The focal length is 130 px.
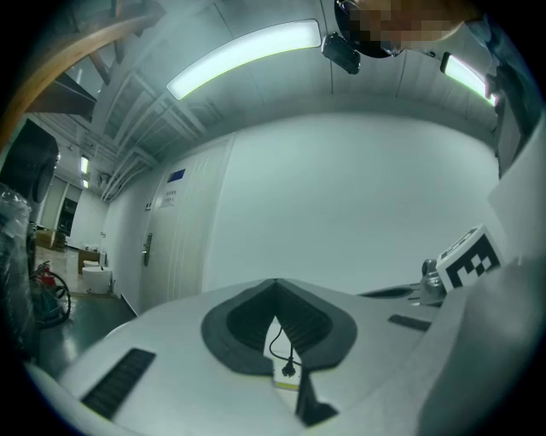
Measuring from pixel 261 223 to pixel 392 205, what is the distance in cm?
66.2

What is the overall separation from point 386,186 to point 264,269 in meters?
0.74

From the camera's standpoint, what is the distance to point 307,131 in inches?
29.52

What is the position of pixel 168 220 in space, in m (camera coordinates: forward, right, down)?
(0.886, -0.867, 0.034)

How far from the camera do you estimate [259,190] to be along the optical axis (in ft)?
2.33

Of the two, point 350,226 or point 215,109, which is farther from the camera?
point 215,109

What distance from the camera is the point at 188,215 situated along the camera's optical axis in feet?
2.70

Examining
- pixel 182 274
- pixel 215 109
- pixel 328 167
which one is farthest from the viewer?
pixel 215 109

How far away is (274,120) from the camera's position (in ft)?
2.86

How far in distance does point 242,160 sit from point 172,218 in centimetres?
71.6

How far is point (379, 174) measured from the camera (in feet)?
1.80

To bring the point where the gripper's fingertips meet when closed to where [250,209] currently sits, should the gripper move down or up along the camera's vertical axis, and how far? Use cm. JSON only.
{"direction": "up", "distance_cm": 9.6}

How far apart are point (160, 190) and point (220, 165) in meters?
0.80

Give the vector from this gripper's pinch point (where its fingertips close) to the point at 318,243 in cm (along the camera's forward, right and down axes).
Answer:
(43.9, 18.9, 6.3)

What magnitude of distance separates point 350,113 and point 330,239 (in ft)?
3.05

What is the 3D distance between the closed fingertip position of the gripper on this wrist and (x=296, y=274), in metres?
0.48

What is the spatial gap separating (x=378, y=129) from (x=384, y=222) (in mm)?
656

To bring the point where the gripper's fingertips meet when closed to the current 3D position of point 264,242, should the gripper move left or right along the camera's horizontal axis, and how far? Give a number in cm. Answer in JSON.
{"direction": "left", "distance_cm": 5.4}

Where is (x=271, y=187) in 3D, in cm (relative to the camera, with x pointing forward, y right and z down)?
(69.4, -1.4, -16.0)

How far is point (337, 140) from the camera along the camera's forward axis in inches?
26.40

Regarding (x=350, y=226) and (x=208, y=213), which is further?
(x=208, y=213)

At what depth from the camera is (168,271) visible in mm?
751

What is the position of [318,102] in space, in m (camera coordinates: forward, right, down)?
(0.822, 0.364, -0.943)

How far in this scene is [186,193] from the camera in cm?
90.0

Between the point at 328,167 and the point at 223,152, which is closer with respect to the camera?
the point at 328,167

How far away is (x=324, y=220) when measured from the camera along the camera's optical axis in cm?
56.9

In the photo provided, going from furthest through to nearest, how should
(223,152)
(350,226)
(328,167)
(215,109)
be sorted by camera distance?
(215,109) > (223,152) > (328,167) > (350,226)
